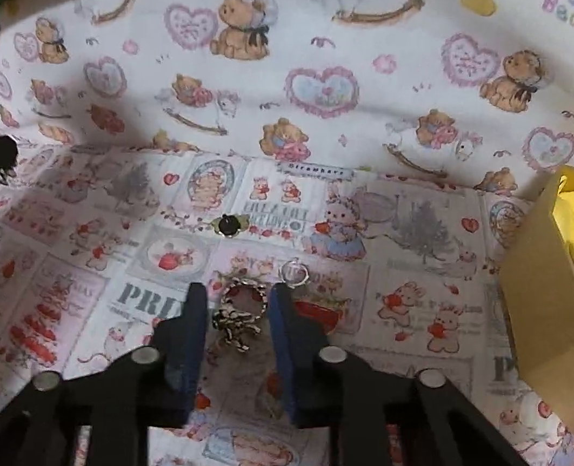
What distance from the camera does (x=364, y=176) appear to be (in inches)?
7.00

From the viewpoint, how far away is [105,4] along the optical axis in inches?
4.78

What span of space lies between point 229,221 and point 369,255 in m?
0.07

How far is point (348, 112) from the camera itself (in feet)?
0.51

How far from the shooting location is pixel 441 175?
0.17 m

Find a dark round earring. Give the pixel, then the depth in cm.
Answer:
[227,225], 16.5 cm

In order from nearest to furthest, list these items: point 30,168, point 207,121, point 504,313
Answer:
1. point 504,313
2. point 207,121
3. point 30,168

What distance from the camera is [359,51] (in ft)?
0.42

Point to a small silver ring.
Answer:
[293,273]

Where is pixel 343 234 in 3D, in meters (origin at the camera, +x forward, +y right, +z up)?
(0.160, 0.028, -0.001)

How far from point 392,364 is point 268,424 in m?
0.05

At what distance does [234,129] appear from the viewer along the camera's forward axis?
18.2cm

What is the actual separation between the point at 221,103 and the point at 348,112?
68 millimetres

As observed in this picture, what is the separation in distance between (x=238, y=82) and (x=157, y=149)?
8.6 cm

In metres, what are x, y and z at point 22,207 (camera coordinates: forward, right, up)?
(0.182, -0.188, 0.015)

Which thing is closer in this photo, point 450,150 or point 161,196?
point 450,150

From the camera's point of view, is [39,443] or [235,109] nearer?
[39,443]

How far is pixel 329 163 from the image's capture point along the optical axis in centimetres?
18.8

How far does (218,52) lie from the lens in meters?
0.14

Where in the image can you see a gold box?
(565, 301)
